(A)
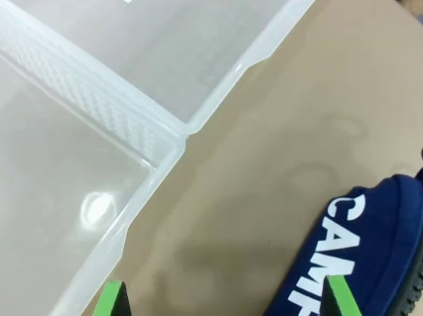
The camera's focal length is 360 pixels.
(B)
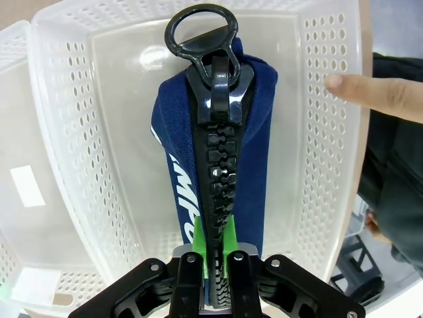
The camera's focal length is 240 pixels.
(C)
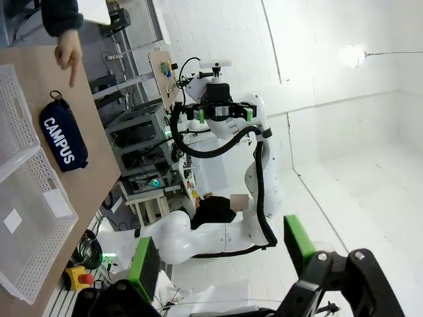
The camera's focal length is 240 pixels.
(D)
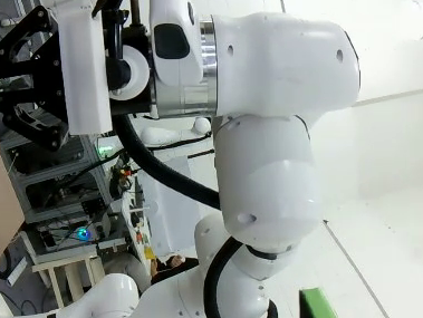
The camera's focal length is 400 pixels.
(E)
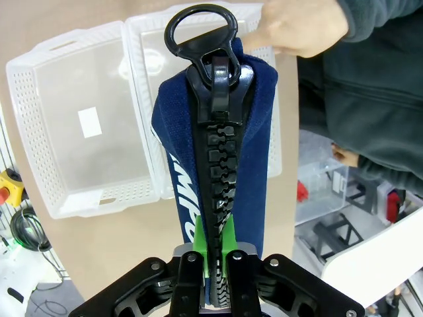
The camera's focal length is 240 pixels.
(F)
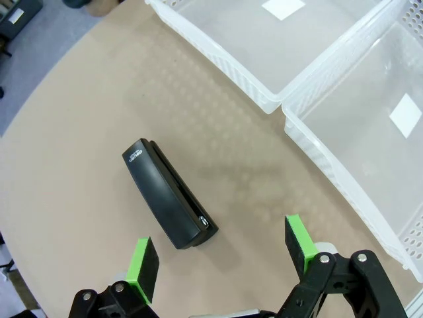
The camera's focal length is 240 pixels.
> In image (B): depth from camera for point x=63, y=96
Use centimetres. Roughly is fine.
It's 14 cm away.
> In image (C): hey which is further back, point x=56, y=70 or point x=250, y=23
Point x=250, y=23 is farther.
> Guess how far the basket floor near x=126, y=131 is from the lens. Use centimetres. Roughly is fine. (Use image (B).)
I'd estimate 20 cm.
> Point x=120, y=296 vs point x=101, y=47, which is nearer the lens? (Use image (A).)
Point x=120, y=296, by the look of it.
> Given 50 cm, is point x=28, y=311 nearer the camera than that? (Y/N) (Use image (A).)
Y.
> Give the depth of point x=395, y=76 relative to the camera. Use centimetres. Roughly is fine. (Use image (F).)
About 23 cm.
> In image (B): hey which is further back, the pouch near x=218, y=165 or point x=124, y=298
The pouch near x=218, y=165 is farther.
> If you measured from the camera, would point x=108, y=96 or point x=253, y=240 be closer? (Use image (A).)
Should be point x=108, y=96.
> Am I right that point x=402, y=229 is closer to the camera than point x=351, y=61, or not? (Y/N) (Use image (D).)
N.
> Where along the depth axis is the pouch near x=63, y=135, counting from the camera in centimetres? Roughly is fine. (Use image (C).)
58 cm from the camera.
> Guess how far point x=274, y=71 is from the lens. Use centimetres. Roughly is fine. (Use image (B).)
Roughly 12 cm.
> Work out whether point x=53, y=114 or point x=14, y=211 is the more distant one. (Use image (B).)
Point x=14, y=211, by depth.
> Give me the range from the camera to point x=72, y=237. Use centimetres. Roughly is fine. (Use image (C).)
Close to 60 cm.
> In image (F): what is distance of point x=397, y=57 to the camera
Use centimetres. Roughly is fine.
About 23 cm.
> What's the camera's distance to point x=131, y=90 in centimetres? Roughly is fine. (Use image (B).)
About 19 cm.
